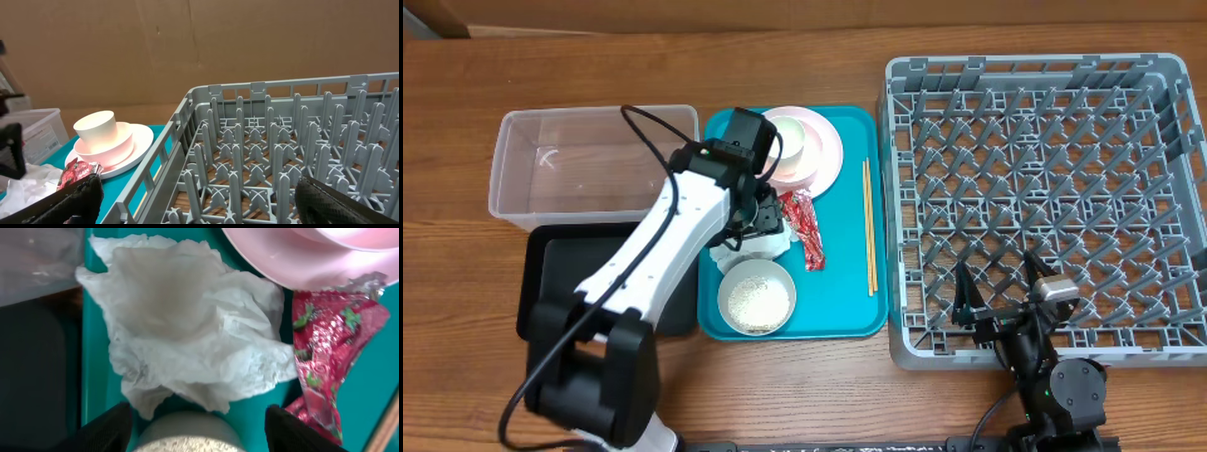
- How far ahead of the fingertips is the grey dish rack @ 281,155, measured along the gripper's pointing direction?
- That'd be 0.136 m.
- distance camera the small white cup @ 99,127
- 0.378 m or so.
- Tell me the sideways offset of the grey dish rack @ 281,155 relative to the end effector.
- 0.104 m to the right, approximately.
- From the jaws, how far left or right is the small white cup @ 99,127?
- From here, 0.185 m to the left.
